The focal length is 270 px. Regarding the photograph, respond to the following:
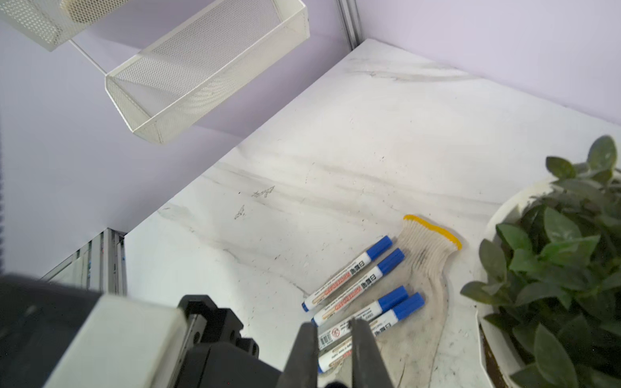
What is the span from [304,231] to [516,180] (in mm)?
299

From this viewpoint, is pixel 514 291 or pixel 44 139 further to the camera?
pixel 44 139

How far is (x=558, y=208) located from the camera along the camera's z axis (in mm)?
156

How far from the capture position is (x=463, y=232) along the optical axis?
32.2cm

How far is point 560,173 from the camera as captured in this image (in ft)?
0.495

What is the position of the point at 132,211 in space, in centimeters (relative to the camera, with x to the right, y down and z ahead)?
(-39.7, 3.5, 64.0)

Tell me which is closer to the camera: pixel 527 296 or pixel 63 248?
pixel 527 296

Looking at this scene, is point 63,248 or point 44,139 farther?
point 63,248

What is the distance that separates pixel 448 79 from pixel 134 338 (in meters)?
0.538

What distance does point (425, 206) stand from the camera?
35.9 cm

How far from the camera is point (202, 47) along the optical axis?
19.53 inches

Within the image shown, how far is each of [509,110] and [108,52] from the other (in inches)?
25.42

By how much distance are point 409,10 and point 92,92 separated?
0.583m

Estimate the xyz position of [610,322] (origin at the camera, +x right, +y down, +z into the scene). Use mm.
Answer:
(133, 53, 110)

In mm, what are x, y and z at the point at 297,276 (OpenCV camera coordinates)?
(-16, 109, 389)

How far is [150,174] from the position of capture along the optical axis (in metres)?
0.614

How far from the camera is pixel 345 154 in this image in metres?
0.470

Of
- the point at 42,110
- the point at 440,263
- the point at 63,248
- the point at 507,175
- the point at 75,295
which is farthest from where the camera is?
the point at 63,248

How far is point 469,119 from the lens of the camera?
398 mm

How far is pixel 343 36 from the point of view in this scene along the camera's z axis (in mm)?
655

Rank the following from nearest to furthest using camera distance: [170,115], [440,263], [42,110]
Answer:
[440,263] < [170,115] < [42,110]

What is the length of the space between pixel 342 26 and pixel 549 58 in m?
0.451

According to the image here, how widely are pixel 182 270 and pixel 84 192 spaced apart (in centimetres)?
27.5
